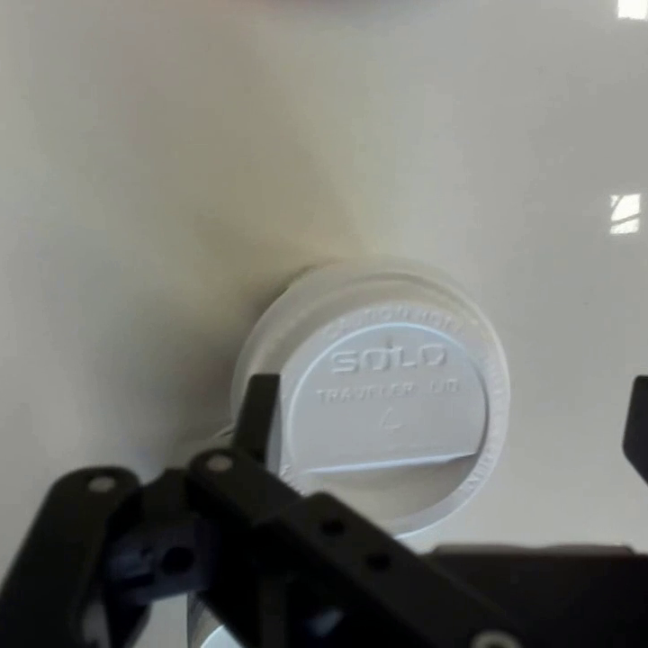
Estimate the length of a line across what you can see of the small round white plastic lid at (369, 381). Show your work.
Actual span ≈ 8.4 cm
Opposite edges: (255, 327), (501, 444)
Span in the image = √((501 − 255)² + (444 − 327)²) = 272 px
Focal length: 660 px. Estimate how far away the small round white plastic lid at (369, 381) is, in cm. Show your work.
Depth = focal length × actual span ÷ span in the image = 660 × 8.4 ÷ 272 = 20.4 cm
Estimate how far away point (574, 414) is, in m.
0.346
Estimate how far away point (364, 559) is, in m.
0.085
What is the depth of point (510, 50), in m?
0.297
